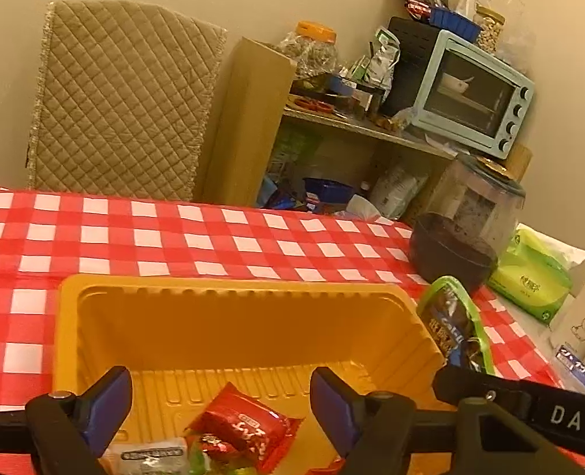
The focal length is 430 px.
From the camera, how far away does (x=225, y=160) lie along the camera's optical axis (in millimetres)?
1207

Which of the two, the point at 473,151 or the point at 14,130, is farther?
the point at 473,151

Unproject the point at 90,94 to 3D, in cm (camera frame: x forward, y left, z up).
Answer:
(88.9, 45.8, 34.4)

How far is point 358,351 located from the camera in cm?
36.4

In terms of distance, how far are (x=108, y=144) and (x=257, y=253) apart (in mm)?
686

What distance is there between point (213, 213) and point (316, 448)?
31.7 centimetres

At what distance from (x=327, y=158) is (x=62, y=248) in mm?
1186

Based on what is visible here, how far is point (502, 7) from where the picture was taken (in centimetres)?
120.9

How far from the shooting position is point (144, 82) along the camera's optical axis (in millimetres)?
940

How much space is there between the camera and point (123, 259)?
0.39 meters

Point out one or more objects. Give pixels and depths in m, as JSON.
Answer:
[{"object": "orange plastic tray", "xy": [234, 290], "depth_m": 0.297}, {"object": "quilted chair", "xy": [123, 101], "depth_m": 0.936}, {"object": "red packet", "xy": [245, 425], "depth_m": 0.242}, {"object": "toaster oven", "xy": [468, 93], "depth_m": 1.191}]

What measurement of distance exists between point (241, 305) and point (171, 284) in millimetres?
53

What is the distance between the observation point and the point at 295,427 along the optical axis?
25.6 centimetres

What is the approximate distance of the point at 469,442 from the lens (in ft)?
0.24

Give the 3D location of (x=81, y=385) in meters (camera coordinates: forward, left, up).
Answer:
(0.194, 0.108, -0.077)

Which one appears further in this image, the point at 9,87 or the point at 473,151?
the point at 473,151

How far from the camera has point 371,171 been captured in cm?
152.7
